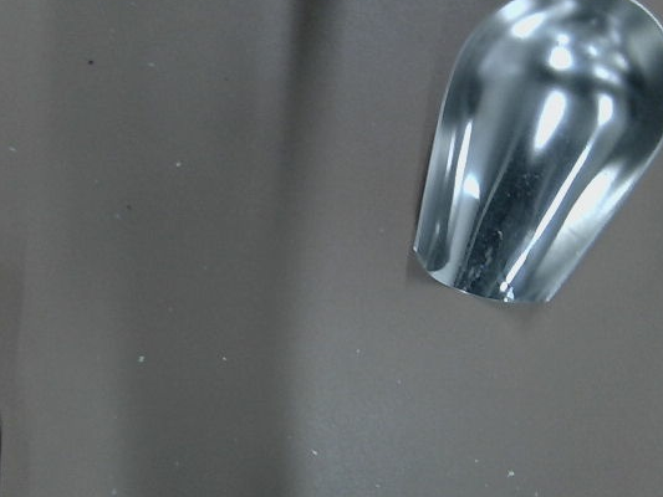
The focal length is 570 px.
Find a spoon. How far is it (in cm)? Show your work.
Pixel: (557, 109)
Edge pixels: (450, 82), (655, 150)
Span in the image = sqrt((655 - 450)^2 + (150 - 82)^2) = 216 px
Real span ≈ 9.6 cm
Distance from the camera = focal length * real span / span in the image = 570 * 9.6 / 216 = 25.3 cm
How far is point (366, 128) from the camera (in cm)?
29.1
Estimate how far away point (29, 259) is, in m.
0.298
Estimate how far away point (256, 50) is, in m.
0.289
